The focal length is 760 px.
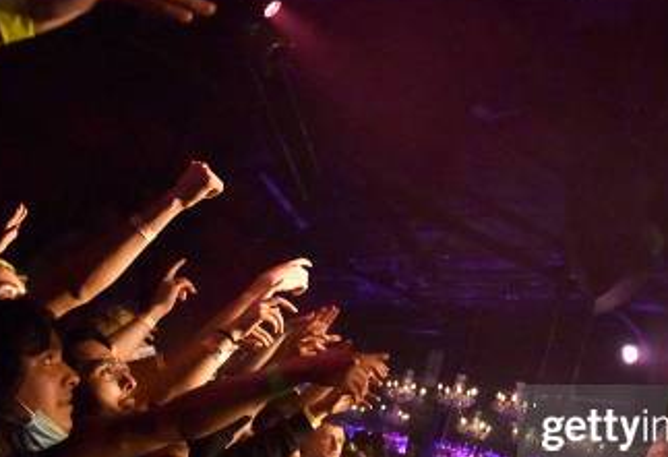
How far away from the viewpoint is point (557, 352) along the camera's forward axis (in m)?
11.4

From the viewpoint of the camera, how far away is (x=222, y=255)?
1028 cm

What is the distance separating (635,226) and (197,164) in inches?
173

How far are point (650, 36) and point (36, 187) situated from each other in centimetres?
476

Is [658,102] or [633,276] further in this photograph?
[633,276]

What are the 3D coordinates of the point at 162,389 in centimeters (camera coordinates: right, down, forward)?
(-79, 75, 355)

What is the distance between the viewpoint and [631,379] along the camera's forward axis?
13.8 metres

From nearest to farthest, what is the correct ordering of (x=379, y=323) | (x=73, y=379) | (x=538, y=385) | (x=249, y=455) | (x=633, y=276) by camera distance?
(x=73, y=379)
(x=249, y=455)
(x=633, y=276)
(x=538, y=385)
(x=379, y=323)

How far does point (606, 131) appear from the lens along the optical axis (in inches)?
238

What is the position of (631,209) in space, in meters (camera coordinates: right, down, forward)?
(2.48, -0.16, 6.20)

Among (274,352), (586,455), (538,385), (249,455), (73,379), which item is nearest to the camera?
(73,379)

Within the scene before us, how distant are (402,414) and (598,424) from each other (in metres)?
8.46

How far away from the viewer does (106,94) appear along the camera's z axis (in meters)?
6.84

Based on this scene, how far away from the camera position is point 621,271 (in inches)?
253

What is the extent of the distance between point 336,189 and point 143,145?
3.66 metres

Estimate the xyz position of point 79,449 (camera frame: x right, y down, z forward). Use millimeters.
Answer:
(-763, 669, 2324)

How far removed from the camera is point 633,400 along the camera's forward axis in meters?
12.8

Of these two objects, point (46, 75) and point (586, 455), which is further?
point (586, 455)

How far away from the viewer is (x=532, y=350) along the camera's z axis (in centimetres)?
1672

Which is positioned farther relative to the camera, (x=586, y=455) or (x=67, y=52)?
(x=586, y=455)

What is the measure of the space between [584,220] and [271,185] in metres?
5.05

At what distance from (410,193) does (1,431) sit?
8497mm

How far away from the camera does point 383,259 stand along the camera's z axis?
47.3 ft
